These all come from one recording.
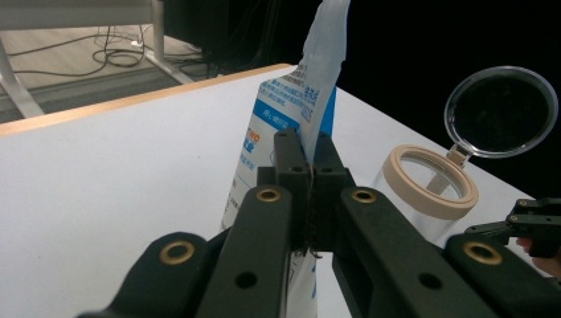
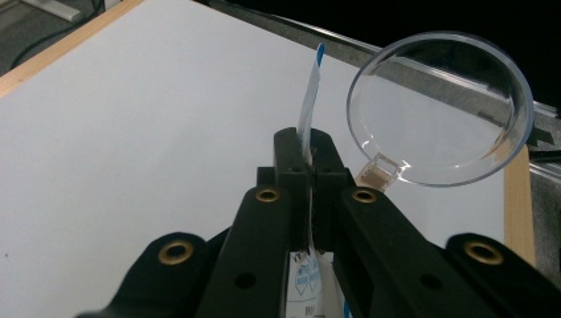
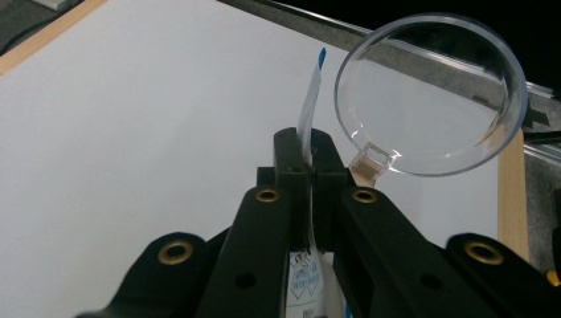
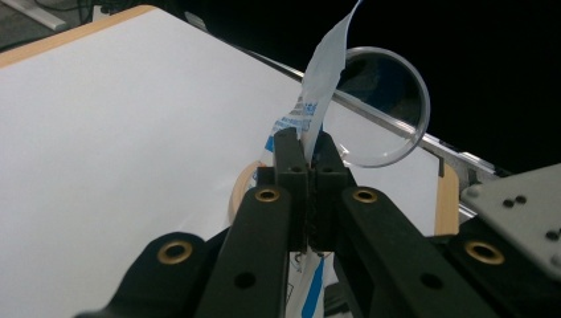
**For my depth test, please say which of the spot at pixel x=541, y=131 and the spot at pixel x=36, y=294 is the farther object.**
the spot at pixel x=541, y=131

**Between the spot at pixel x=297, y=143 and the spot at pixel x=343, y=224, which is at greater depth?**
the spot at pixel x=297, y=143

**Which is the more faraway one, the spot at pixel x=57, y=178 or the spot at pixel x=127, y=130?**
the spot at pixel x=127, y=130

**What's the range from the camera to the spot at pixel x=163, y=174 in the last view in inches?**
11.1 inches

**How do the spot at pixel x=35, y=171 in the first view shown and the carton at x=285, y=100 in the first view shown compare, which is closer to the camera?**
the carton at x=285, y=100 in the first view shown

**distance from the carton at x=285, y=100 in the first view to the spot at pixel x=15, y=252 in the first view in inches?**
9.1 inches

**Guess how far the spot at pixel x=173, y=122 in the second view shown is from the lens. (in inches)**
11.6 inches

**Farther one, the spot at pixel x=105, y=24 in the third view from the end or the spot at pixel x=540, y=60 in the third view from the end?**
the spot at pixel x=540, y=60 in the third view from the end

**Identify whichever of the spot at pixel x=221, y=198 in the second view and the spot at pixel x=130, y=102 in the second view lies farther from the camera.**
the spot at pixel x=130, y=102 in the second view

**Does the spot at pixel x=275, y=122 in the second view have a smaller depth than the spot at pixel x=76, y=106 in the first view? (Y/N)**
Y

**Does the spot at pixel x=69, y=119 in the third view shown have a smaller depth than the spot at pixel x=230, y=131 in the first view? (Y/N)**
Y

